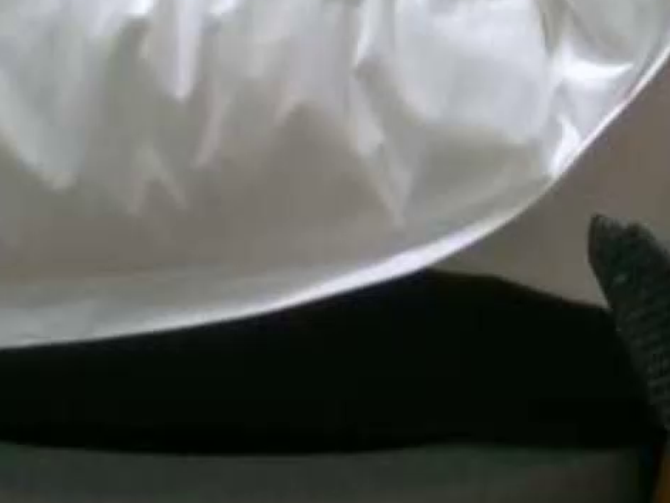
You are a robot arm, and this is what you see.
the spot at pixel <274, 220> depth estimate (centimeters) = 47.1
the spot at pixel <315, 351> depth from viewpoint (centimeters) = 58.0
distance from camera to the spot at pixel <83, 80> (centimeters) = 43.4
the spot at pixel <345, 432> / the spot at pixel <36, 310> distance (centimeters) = 28.7
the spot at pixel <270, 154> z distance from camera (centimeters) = 45.9
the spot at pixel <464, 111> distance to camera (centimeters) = 47.6
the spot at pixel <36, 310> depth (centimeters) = 47.2
